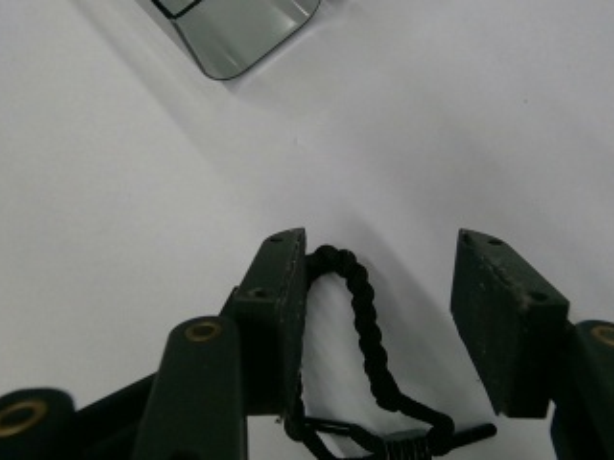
- How much distance lies between the spot at pixel 511,340 and the spot at pixel 271,20, point to point? I need it in cm. Answer in JSON.
- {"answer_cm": 14.3}
- Estimate depth: the spot at pixel 432,45. I need it in cm. Answer in JSON.
- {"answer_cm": 16.9}
- Are the camera and the spot at pixel 511,340 separated by more than 3 centimetres? Answer in JSON.
- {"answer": true}
